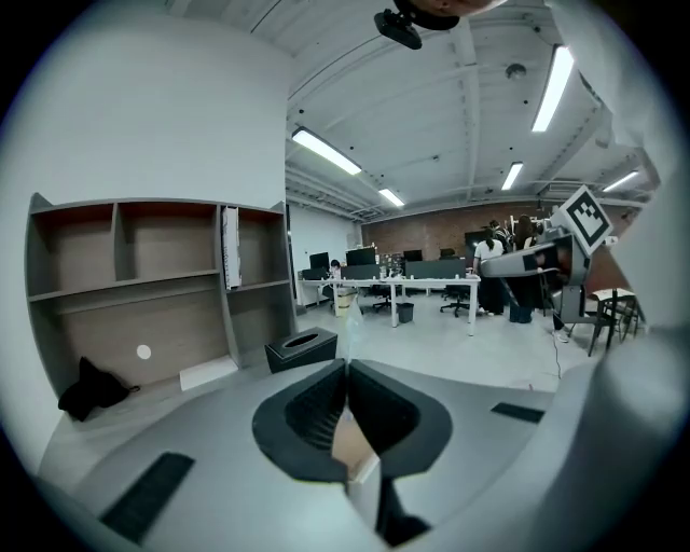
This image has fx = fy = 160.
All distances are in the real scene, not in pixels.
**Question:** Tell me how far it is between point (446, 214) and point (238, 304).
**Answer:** 17.9 ft

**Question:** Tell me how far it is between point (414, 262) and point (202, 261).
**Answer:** 7.5 ft

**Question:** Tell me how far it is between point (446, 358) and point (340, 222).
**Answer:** 16.0 ft

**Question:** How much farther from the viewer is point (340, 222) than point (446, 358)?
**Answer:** 12.7 ft

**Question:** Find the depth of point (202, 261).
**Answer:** 1.5 ft

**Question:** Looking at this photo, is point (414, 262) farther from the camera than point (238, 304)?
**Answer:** Yes

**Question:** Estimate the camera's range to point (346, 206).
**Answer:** 15.3 ft

